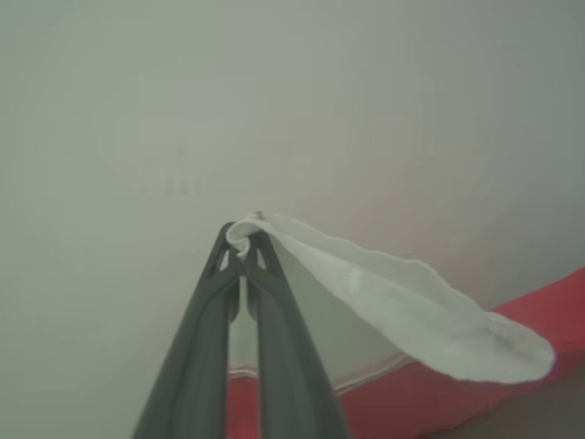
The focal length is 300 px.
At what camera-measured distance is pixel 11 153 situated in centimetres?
23.0

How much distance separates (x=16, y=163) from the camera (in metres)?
0.233

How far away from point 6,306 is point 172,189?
0.210 metres

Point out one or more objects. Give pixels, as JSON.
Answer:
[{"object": "white sleeve", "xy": [401, 305]}]

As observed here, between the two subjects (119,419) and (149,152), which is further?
(119,419)

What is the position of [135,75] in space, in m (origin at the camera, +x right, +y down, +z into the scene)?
(-0.137, -0.127, 0.242)

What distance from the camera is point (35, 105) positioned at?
0.739 feet

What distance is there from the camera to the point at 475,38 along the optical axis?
325 millimetres

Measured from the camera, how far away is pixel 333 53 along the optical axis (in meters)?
0.287

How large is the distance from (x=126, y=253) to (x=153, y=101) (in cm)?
15.1

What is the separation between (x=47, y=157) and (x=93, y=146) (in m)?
0.042

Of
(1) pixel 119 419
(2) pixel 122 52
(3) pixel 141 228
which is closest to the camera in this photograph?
(2) pixel 122 52

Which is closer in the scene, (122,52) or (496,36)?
(122,52)

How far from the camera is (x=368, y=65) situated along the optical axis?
0.985ft

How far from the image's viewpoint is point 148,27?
236 millimetres

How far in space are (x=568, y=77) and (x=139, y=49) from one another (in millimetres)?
479

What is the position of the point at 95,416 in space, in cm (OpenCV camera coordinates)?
(-23.3, 23.6, 32.9)

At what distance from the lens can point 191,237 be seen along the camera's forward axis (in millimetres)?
298
